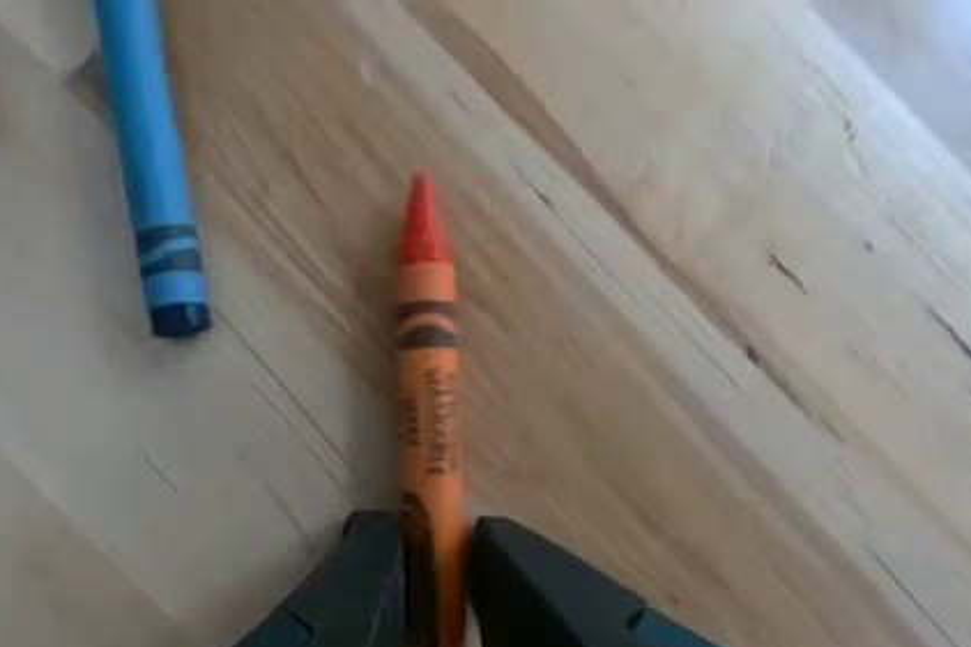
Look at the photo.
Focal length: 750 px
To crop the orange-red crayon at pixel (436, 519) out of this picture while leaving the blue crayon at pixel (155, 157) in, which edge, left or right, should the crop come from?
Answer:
right
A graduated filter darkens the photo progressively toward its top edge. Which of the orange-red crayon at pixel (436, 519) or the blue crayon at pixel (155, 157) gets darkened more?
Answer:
the blue crayon
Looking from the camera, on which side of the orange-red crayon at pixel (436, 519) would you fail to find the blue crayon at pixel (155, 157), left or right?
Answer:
right
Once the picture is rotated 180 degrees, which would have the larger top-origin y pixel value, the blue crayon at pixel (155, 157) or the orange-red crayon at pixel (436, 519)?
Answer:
the blue crayon
